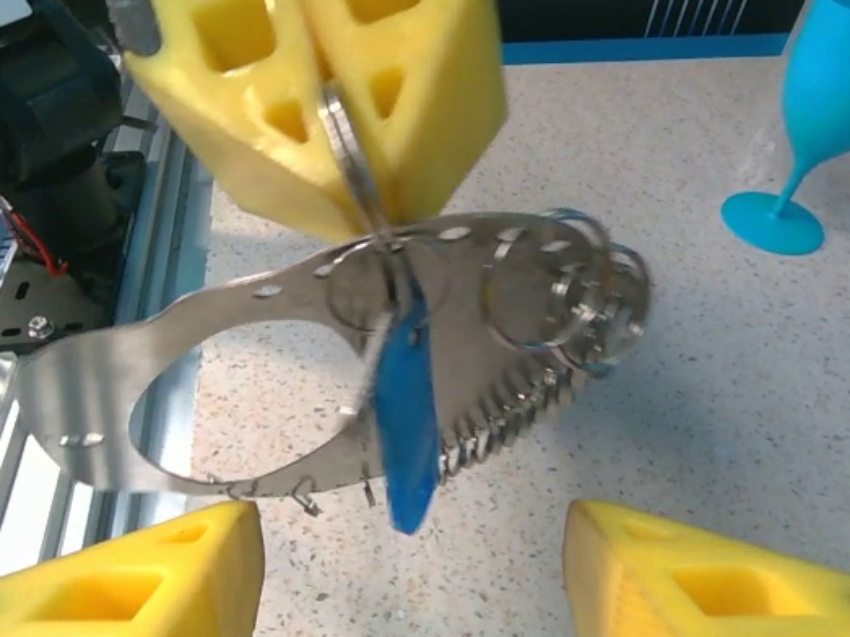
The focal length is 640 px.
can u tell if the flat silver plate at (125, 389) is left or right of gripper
Left.
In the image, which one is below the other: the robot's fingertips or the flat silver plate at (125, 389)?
The robot's fingertips.
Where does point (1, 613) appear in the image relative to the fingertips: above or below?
Below.
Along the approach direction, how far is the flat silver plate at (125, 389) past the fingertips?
1.5 cm.
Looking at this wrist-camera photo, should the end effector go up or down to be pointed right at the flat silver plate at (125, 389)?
Up.
